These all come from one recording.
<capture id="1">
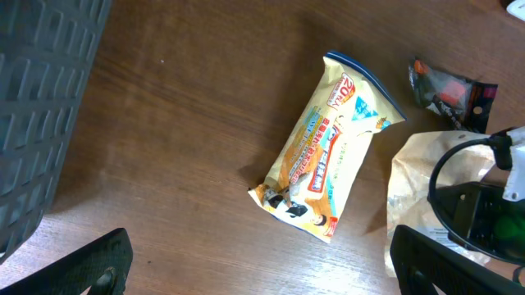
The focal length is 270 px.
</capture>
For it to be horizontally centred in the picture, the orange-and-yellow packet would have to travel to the left.
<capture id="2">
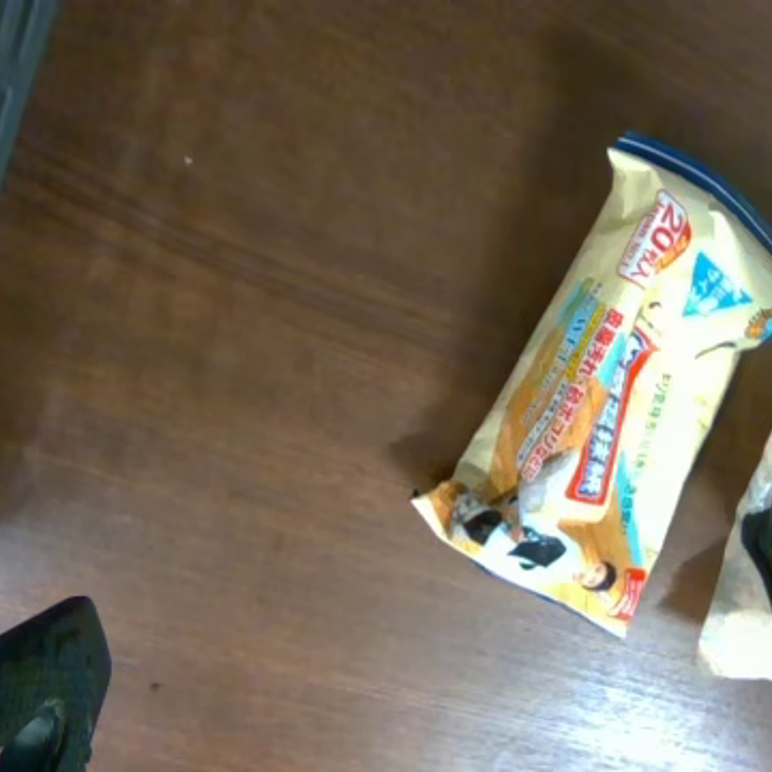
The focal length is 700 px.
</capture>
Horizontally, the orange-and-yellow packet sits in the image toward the right.
